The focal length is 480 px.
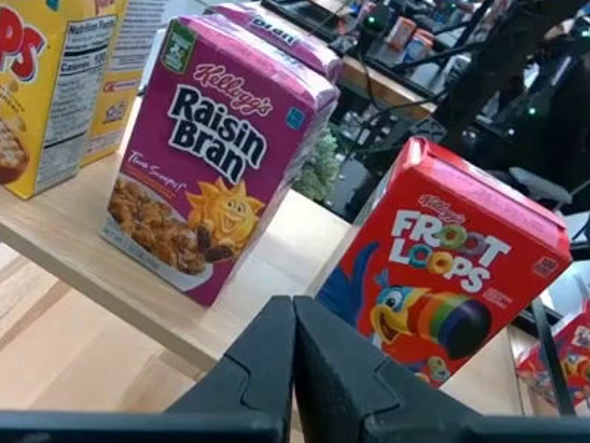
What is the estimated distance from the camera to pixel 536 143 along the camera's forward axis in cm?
179.2

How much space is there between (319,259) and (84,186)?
0.532 ft

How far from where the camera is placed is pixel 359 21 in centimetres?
184.0

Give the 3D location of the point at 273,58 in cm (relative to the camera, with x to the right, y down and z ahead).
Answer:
(-0.9, -6.8, 20.1)

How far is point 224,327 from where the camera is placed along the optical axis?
0.245 m

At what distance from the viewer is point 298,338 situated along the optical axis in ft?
0.284

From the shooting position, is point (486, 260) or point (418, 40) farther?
point (418, 40)

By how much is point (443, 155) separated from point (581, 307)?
18.37 inches

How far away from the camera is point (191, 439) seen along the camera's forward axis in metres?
0.034

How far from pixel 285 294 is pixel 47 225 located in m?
0.140

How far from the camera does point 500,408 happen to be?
0.304 m

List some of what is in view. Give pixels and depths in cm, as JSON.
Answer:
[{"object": "boxes", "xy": [205, 173], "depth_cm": 21.6}]

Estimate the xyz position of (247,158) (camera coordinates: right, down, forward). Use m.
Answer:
(-0.021, -0.027, 0.207)

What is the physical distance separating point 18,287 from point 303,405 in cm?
36.5

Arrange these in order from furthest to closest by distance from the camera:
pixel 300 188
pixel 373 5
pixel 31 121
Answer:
pixel 373 5 > pixel 300 188 > pixel 31 121

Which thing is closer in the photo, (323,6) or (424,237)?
(424,237)

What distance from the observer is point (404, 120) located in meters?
1.611

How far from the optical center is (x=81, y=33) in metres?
0.208
